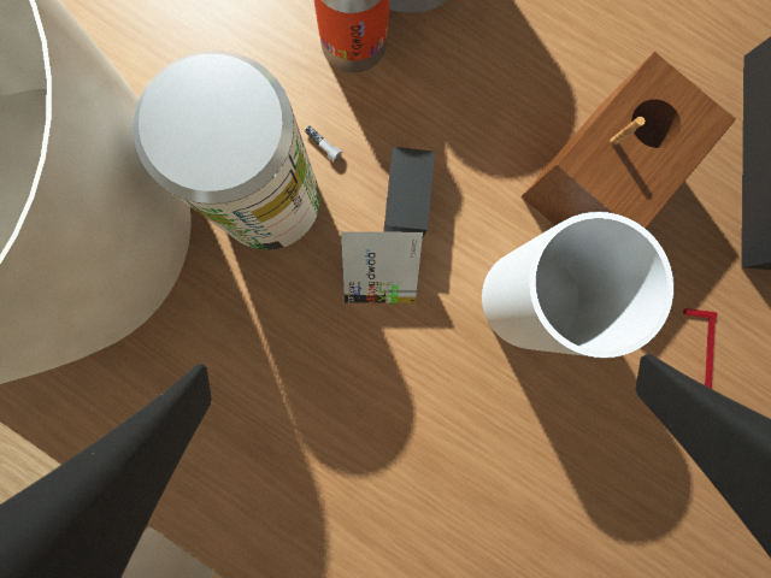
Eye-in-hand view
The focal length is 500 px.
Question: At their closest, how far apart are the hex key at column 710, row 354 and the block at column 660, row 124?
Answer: 2.8 inches.

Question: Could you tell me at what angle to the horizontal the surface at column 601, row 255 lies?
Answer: 90 degrees.

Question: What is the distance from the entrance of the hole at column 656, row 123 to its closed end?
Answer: 1.0 inches.

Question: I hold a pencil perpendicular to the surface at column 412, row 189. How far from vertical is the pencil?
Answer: 0 degrees.

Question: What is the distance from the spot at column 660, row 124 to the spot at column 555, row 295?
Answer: 4.6 inches.

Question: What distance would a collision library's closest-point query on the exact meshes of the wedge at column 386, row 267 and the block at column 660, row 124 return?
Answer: 3.1 inches.

